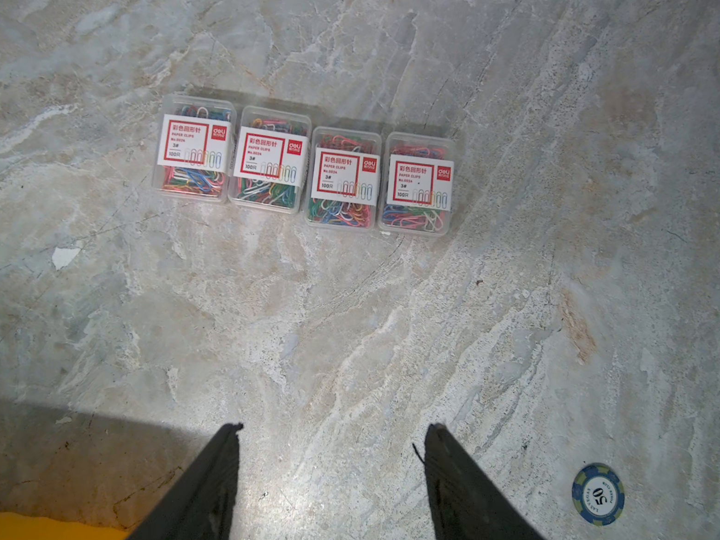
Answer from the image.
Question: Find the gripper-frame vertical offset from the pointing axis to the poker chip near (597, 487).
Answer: 6.4 in down.

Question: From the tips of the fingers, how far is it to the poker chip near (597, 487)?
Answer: Roughly 10.9 in.

